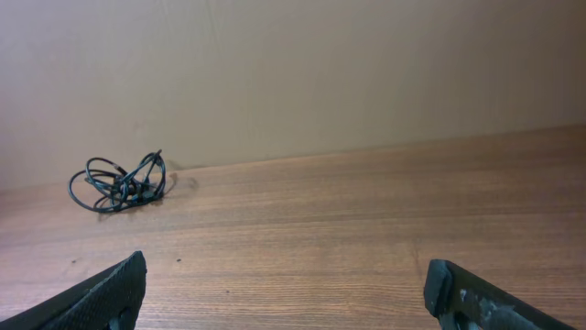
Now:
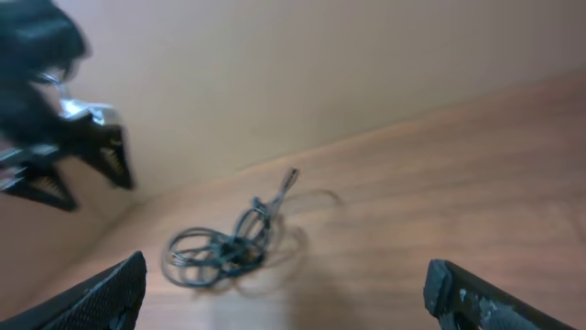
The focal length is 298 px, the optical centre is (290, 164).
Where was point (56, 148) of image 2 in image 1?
out of view
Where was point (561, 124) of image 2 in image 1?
[418, 179]
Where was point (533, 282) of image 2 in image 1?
[379, 307]
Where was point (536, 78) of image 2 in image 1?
[407, 140]
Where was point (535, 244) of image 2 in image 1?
[386, 274]
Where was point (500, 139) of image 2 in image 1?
[375, 184]
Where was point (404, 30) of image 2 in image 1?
[314, 73]
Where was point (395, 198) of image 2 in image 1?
[280, 223]
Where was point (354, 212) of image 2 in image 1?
[239, 231]
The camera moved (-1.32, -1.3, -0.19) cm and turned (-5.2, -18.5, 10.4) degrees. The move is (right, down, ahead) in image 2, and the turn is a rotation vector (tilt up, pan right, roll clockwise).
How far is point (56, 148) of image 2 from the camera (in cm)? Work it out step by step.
In image 1: out of view, so can't triangulate
Depth by eye ≈ 29.7 cm
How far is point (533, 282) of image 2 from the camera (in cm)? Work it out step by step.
In image 1: (379, 307)
Lens distortion: small
With the camera's turn undone = (379, 307) rotated by (5.2, 18.5, -10.4) degrees = (520, 267)
Disparity in y = 267 - 282 = -15 px
Pixels from centre = 267 - 164 = 103 px
Depth = (focal length · move down - pixels from centre · move ahead) / disparity = (298 · (-1.3) - 103 · (-0.19)) / (-15) = (-387.4 - (-19.57)) / (-15) = -367.83 / (-15) = 24.5 cm
